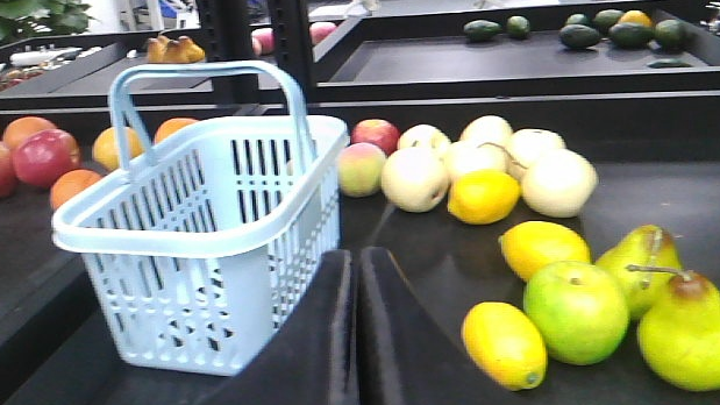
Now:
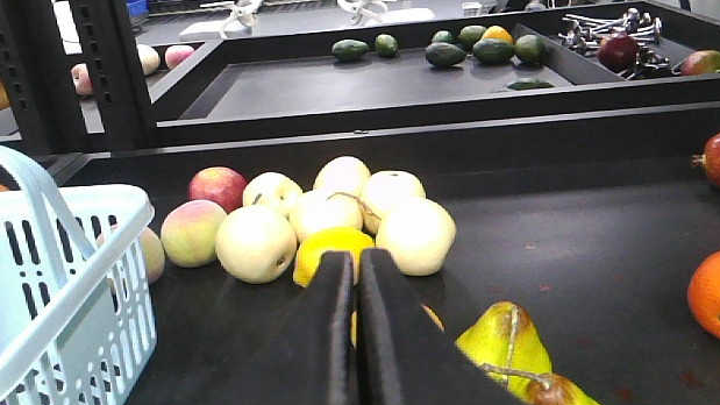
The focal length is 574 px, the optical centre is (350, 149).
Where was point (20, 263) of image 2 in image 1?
[238, 173]
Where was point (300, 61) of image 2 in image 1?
[432, 39]
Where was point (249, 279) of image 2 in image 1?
[408, 207]
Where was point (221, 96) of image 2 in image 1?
[362, 66]
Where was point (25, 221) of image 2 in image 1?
[246, 140]
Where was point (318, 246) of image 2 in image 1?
[472, 182]
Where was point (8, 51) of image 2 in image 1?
[210, 15]
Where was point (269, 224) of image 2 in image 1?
[429, 162]
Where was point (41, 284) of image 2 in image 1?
[252, 191]
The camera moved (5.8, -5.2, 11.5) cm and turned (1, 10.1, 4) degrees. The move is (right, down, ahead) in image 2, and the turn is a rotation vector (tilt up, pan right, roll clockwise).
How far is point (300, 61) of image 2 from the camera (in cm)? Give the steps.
Same point in image 1: (432, 39)
Lens distortion: small
Without the rotation = (432, 39) rotated by (-1, -10.1, -4) degrees = (323, 48)
Shift in x = 323 - 300 = 23 px
Pixels from centre = 323 - 350 = -27 px
Depth = (focal length · move right - pixels from centre · move ahead) / shift = (574 · 5.8 - (-27) · 11.5) / 23 = (3329.2 - (-310.5)) / 23 = 3639.7 / 23 = 158.2 cm
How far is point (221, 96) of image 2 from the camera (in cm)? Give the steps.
Same point in image 1: (362, 66)
Lens distortion: small
Without the rotation = (362, 66) rotated by (-1, -10.1, -4) degrees = (255, 78)
Shift in x = 255 - 221 = 34 px
Pixels from centre = 255 - 350 = -95 px
Depth = (focal length · move right - pixels from centre · move ahead) / shift = (574 · 5.8 - (-95) · 11.5) / 34 = (3329.2 - (-1092.5)) / 34 = 4421.7 / 34 = 130.0 cm
